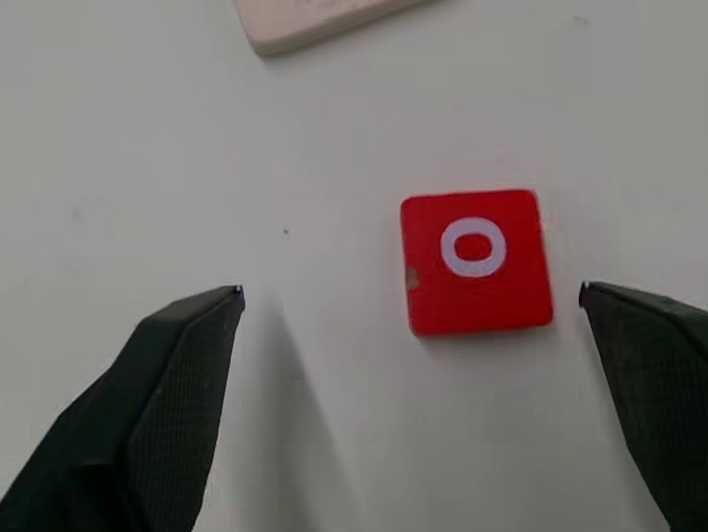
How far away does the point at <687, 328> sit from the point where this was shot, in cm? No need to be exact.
7 centimetres

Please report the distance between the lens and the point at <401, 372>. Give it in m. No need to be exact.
0.13 metres

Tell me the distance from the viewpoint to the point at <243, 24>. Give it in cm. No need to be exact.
15 centimetres

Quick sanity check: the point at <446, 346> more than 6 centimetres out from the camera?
Yes

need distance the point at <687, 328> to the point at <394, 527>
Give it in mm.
82 millimetres

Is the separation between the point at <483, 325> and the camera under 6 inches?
Yes

